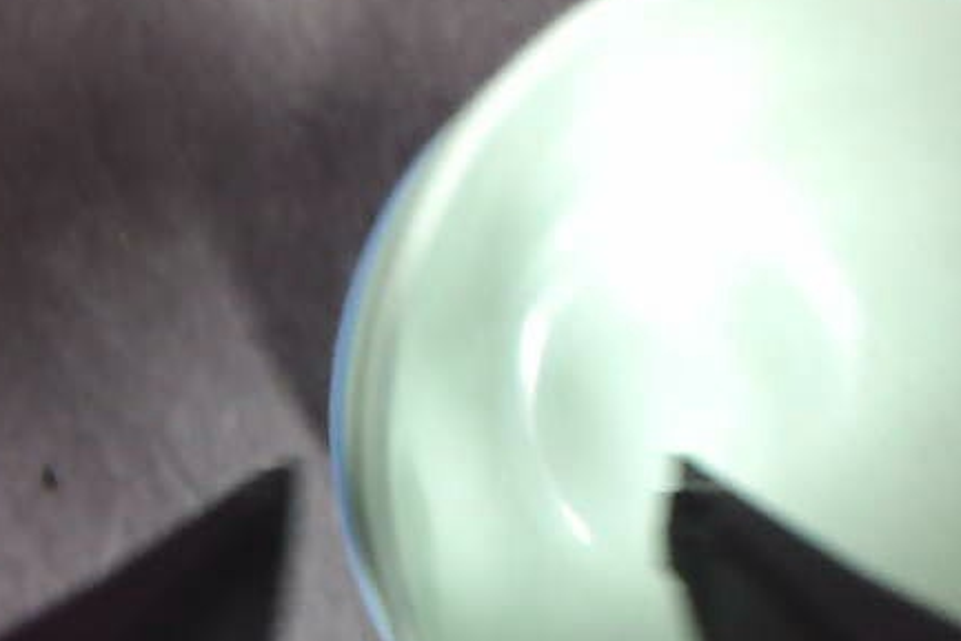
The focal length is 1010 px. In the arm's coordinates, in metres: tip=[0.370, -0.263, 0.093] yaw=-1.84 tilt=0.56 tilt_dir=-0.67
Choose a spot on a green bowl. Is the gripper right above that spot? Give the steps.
Green bowl: at (804, 220)
Where the gripper would land: (423, 479)
Error right in the image ≈ 0.088 m
Error up in the image ≈ 0.054 m
Image right, in the arm's axes = (cos(yaw), sin(yaw)) = (cos(-1.84), sin(-1.84)) = (-0.266, -0.964)
Image up, in the arm's axes = (-sin(yaw), cos(yaw)) = (0.964, -0.266)
Move = error right · image right + error up · image up = 0.088 · (-0.266, -0.964) + 0.054 · (0.964, -0.266) = (0.029, -0.099) m
New position = tip + move = (0.370, -0.263) + (0.029, -0.099) = (0.399, -0.362) m
Distance to move = √(0.029² + (-0.099)²) = 0.103 m
Lined up (within 0.02 m)? 0.103 ≥ 0.02, so no
